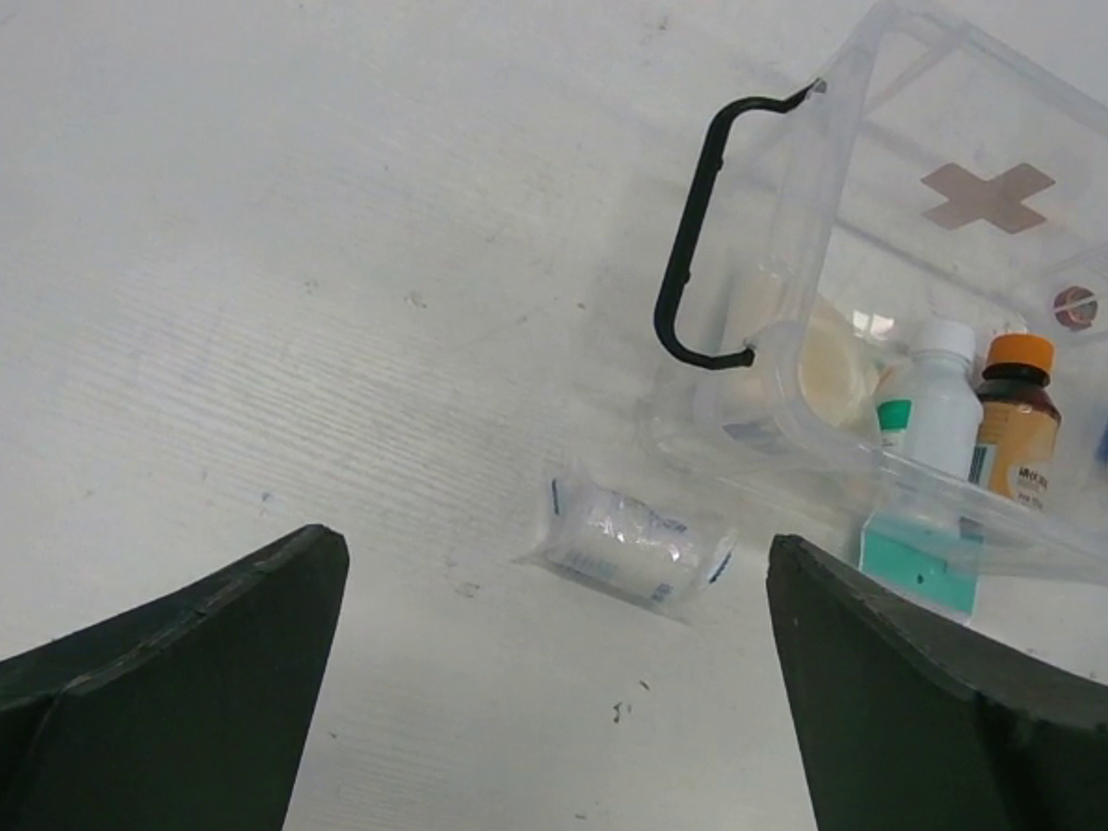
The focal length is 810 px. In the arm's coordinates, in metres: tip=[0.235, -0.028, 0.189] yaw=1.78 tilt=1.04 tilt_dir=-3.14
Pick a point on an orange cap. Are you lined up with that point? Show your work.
Orange cap: pixel (1019, 348)
Spot straight below the gripper: (420, 550)
Offset right in the picture ≈ 0.280 m
Offset up in the picture ≈ 0.098 m
Picture right, in the arm's axes = (cos(yaw), sin(yaw)) = (cos(1.78), sin(1.78)) = (-0.208, 0.978)
Picture up, in the arm's axes = (-sin(yaw), cos(yaw)) = (-0.978, -0.208)
Move = offset right × picture right + offset up × picture up = 0.280 × (-0.208, 0.978) + 0.098 × (-0.978, -0.208) = (-0.154, 0.253) m
New position = tip + move = (0.235, -0.028) + (-0.154, 0.253) = (0.081, 0.225) m
Length of the move = √((-0.154)² + 0.253²) = 0.296 m
Lined up (within 0.02 m)? 0.296 ≥ 0.02, so no
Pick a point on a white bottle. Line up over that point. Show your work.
White bottle: pixel (926, 400)
Spot straight below the gripper: (420, 550)
Offset right in the picture ≈ 0.218 m
Offset up in the picture ≈ 0.067 m
Picture right, in the arm's axes = (cos(yaw), sin(yaw)) = (cos(1.78), sin(1.78)) = (-0.208, 0.978)
Picture up, in the arm's axes = (-sin(yaw), cos(yaw)) = (-0.978, -0.208)
Move = offset right × picture right + offset up × picture up = 0.218 × (-0.208, 0.978) + 0.067 × (-0.978, -0.208) = (-0.111, 0.199) m
New position = tip + move = (0.235, -0.028) + (-0.111, 0.199) = (0.124, 0.171) m
Length of the move = √((-0.111)² + 0.199²) = 0.228 m
Lined up before moving (within 0.02 m)? 0.228 ≥ 0.02, so no
